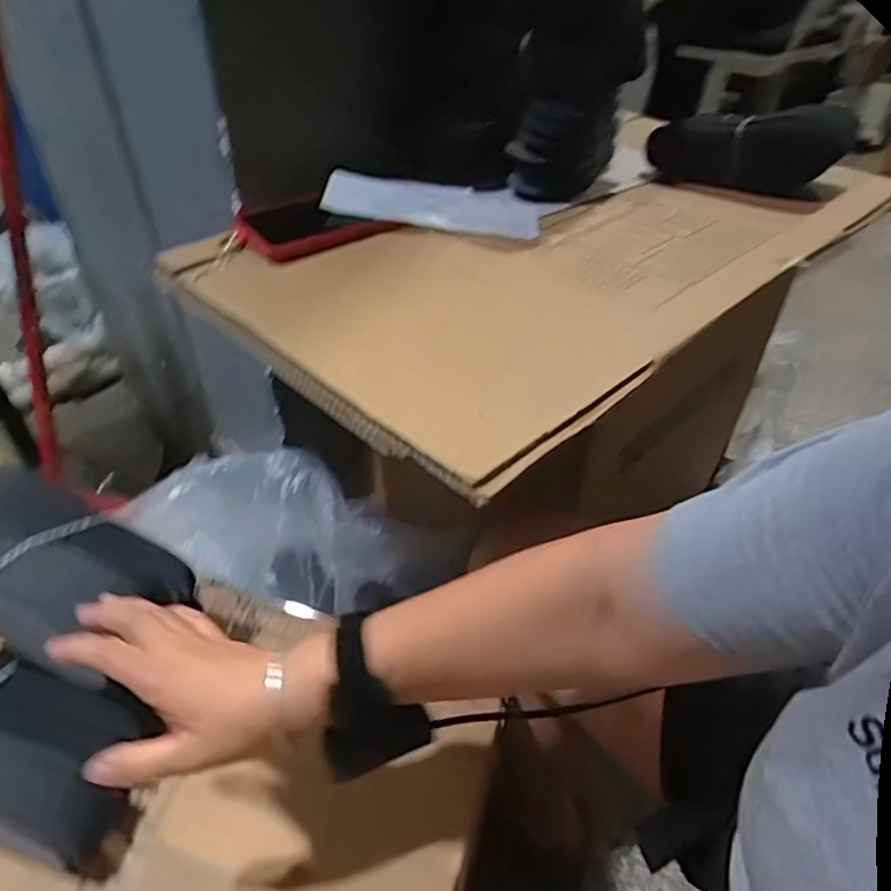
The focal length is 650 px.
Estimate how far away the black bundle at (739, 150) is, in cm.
74.2
